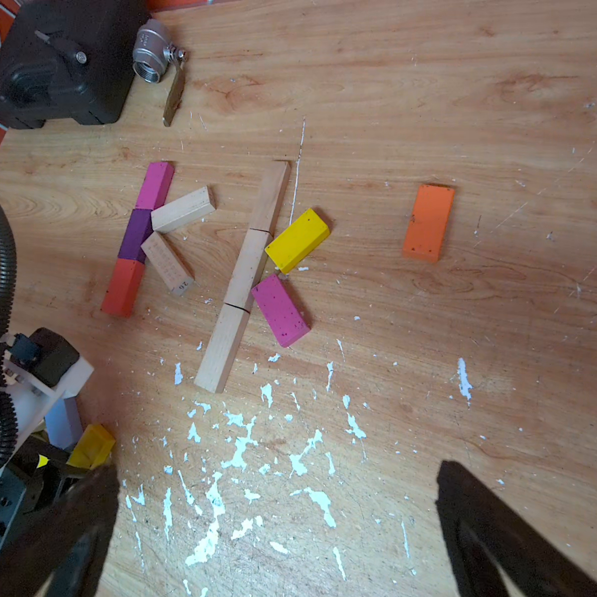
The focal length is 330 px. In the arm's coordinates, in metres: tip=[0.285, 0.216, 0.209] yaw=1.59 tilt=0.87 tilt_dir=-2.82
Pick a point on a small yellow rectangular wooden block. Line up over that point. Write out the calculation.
Small yellow rectangular wooden block: pixel (306, 233)
Where the gripper would land: (360, 447)
Error right in the picture ~ -0.036 m
Error up in the picture ~ 0.177 m
Picture right, in the arm's axes = (cos(yaw), sin(yaw)) = (cos(1.59), sin(1.59)) = (-0.019, 1.000)
Picture up, in the arm's axes = (-sin(yaw), cos(yaw)) = (-1.000, -0.019)
Move = error right * picture right + error up * picture up = -0.036 * (-0.019, 1.000) + 0.177 * (-1.000, -0.019) = (-0.176, -0.039) m
Target = tip + move = (0.285, 0.216) + (-0.176, -0.039) = (0.109, 0.177) m
Distance to move = sqrt((-0.176)**2 + (-0.039)**2) = 0.180 m
Already lined up (within 0.02 m)? 0.180 >= 0.02, so no
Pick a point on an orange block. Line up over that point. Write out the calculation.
Orange block: pixel (433, 202)
Where the gripper would land: (360, 447)
Error right in the picture ~ 0.079 m
Error up in the picture ~ 0.186 m
Picture right, in the arm's axes = (cos(yaw), sin(yaw)) = (cos(1.59), sin(1.59)) = (-0.019, 1.000)
Picture up, in the arm's axes = (-sin(yaw), cos(yaw)) = (-1.000, -0.019)
Move = error right * picture right + error up * picture up = 0.079 * (-0.019, 1.000) + 0.186 * (-1.000, -0.019) = (-0.188, 0.075) m
Target = tip + move = (0.285, 0.216) + (-0.188, 0.075) = (0.097, 0.291) m
Distance to move = sqrt((-0.188)**2 + 0.075**2) = 0.202 m
Already lined up (within 0.02 m)? 0.202 >= 0.02, so no
